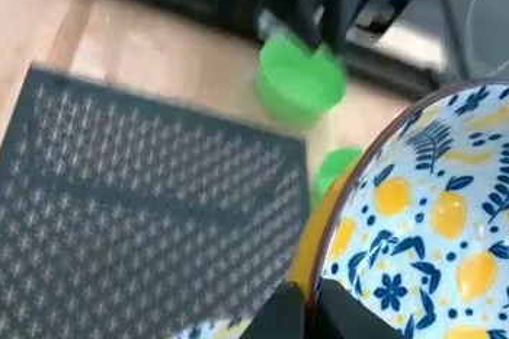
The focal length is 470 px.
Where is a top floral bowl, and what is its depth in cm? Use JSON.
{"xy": [480, 245], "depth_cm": 15.7}
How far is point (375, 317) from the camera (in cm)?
8.3
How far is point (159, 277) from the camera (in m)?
0.287
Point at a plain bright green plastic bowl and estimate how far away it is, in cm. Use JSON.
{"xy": [303, 77], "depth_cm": 61.9}
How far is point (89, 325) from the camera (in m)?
0.259
